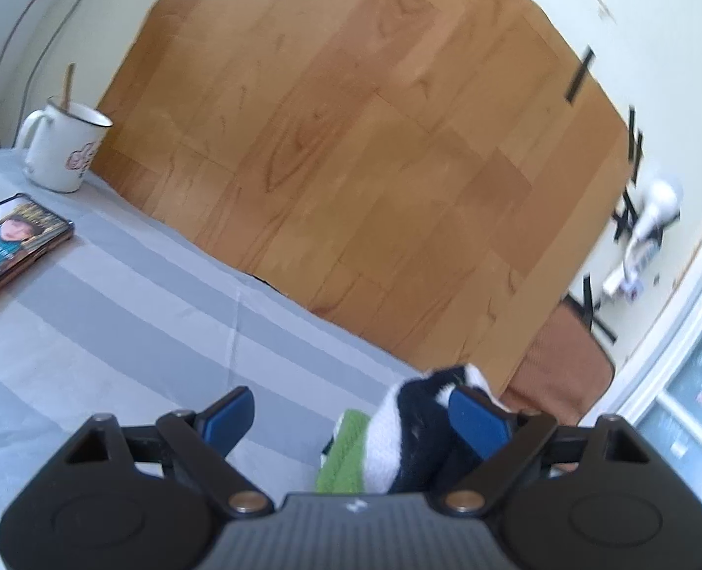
Is there a wooden board in this image?
yes

Can you measure the white mug at (64, 146) to pixel (517, 108)? If something is missing from the image, reply 'n/a'.
56.7 centimeters

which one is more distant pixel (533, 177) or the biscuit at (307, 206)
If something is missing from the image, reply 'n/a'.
n/a

Between the grey striped cloth at (125, 313) and pixel (334, 220), what's closest to the camera? If something is missing from the image, reply 'n/a'.
the grey striped cloth at (125, 313)

